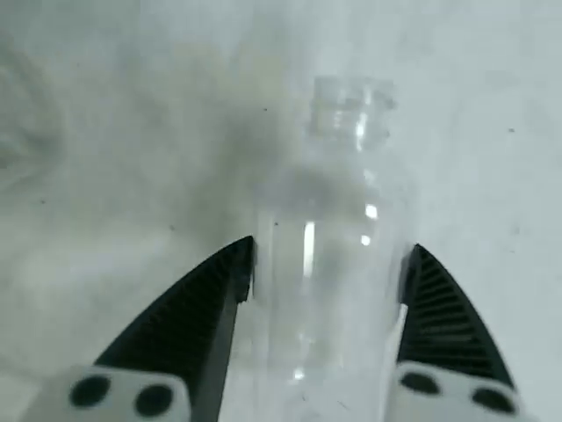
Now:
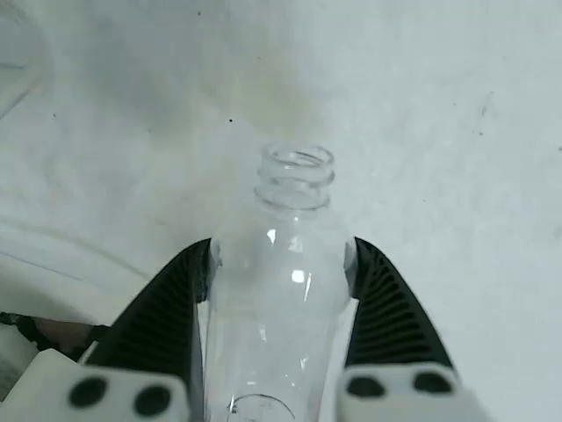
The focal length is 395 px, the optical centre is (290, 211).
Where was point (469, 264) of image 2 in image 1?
hidden
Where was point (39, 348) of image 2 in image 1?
out of view
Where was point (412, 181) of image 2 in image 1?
hidden
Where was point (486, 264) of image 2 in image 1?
hidden
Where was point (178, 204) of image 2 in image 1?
hidden
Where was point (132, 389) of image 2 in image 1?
on the gripper
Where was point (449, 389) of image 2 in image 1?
on the gripper
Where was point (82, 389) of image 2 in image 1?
on the gripper
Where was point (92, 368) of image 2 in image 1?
on the gripper
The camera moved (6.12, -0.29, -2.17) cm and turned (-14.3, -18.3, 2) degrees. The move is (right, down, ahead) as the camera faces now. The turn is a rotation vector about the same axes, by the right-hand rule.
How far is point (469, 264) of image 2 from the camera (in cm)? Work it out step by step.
Same point in image 1: hidden, so can't triangulate
Estimated depth ≈ 17.6 cm
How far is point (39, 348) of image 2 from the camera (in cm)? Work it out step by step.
Same point in image 1: out of view, so can't triangulate
Estimated depth ≈ 24.1 cm
